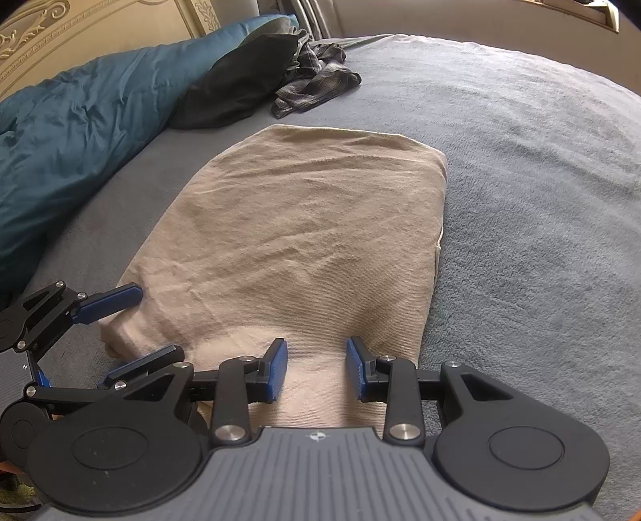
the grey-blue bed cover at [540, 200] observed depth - 19.7 cm.
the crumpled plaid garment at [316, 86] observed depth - 41.4 cm.
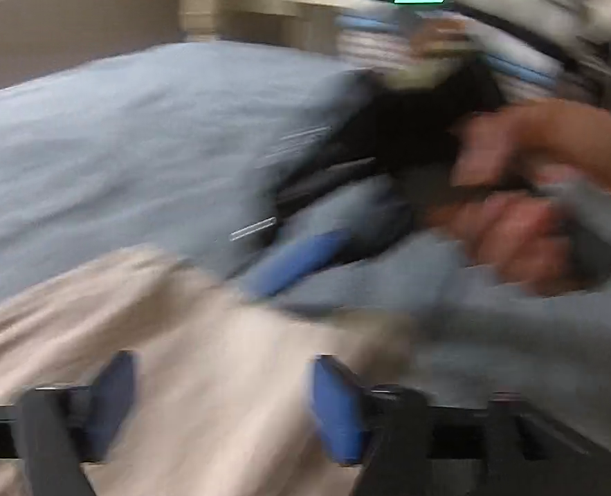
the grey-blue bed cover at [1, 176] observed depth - 48.3 cm.
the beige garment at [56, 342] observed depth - 26.0 cm.
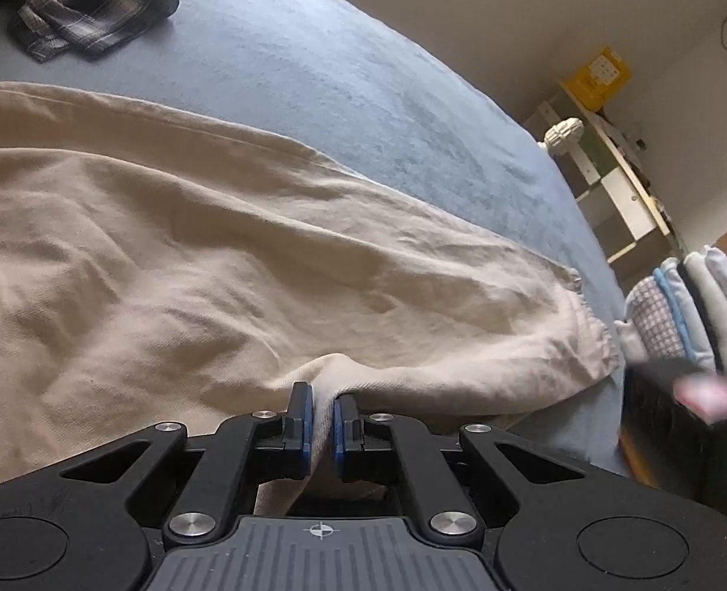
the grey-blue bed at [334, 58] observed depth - 46.6 cm.
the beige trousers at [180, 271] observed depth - 18.8 cm.
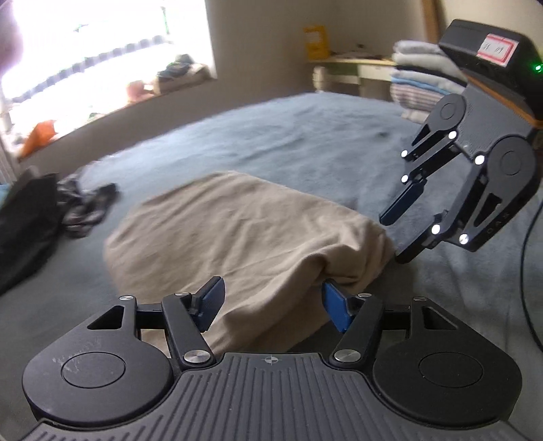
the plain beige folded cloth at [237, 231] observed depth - 24.9 cm.
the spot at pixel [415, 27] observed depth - 120.0 cm.
